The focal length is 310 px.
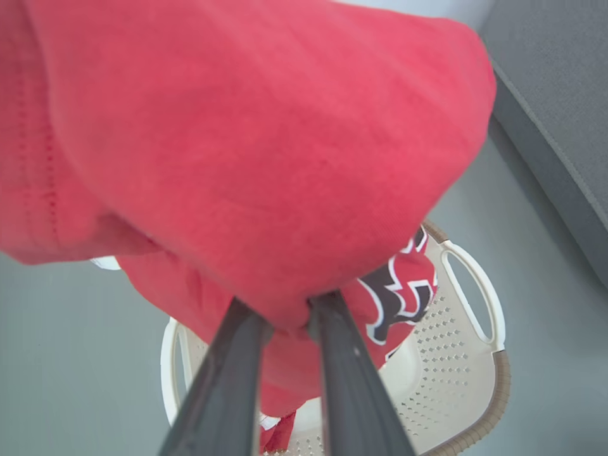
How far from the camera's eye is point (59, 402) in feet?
1.134

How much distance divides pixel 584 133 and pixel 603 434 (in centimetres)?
40.4

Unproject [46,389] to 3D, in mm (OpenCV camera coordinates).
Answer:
(-329, 207, 350)

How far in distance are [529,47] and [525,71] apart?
3.3cm

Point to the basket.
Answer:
(475, 297)

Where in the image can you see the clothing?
(234, 158)

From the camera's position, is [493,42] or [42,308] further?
[493,42]

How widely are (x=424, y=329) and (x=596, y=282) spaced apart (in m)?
0.339

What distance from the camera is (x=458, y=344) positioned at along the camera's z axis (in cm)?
32.2

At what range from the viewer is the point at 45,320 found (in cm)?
38.6

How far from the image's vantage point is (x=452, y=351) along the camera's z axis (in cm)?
32.9

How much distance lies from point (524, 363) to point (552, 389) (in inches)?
1.92

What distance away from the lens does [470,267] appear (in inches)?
11.78

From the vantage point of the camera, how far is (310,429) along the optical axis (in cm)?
34.6

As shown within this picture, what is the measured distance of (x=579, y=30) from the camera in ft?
1.270

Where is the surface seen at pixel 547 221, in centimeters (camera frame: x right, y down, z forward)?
(41.0, -1.1, 52.5)

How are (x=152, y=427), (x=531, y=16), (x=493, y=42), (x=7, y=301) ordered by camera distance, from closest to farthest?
(x=152, y=427)
(x=7, y=301)
(x=531, y=16)
(x=493, y=42)

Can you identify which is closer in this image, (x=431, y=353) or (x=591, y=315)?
(x=431, y=353)

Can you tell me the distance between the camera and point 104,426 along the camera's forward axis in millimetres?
340
